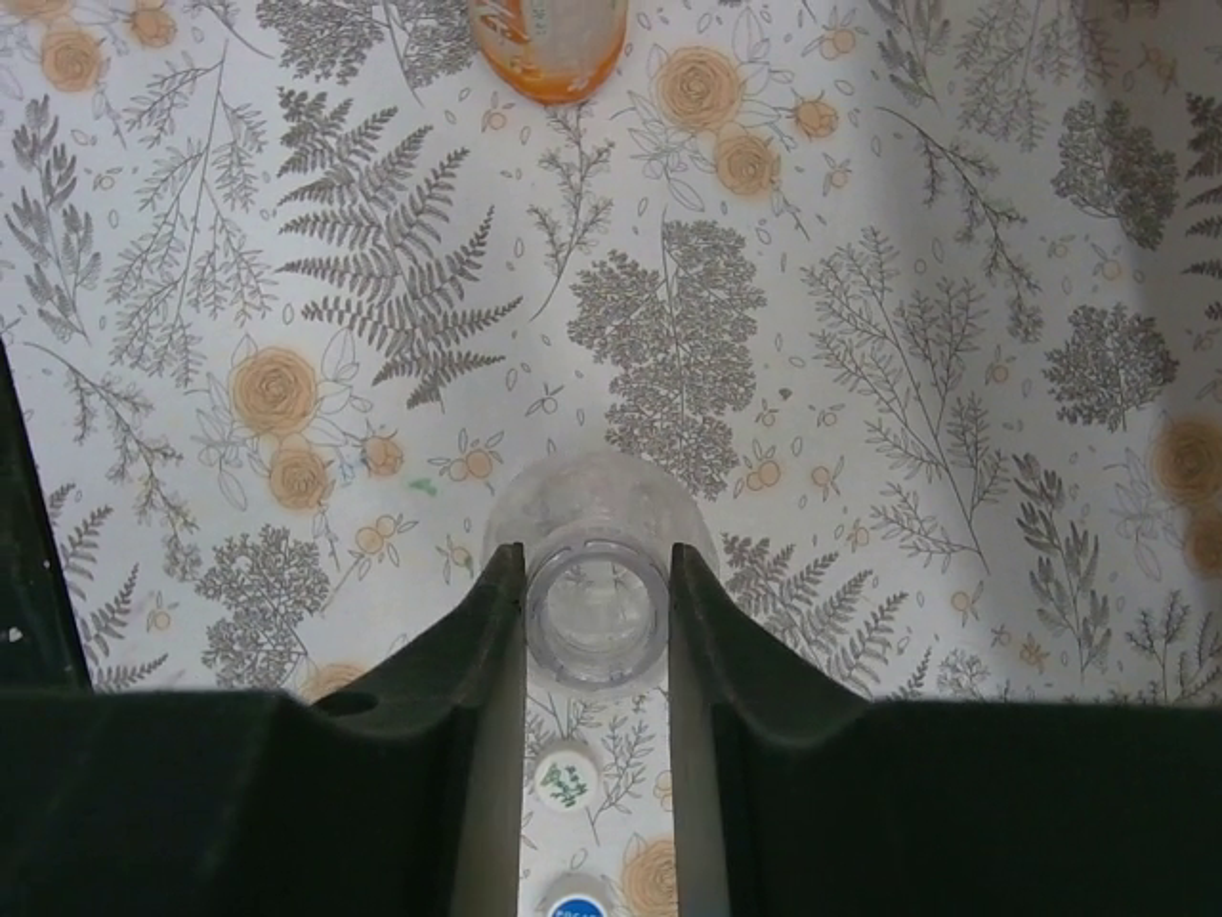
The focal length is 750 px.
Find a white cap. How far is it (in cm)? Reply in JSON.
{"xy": [566, 774], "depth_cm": 33.8}
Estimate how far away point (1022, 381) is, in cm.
34.8
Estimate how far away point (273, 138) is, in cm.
33.8
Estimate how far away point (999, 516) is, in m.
0.348
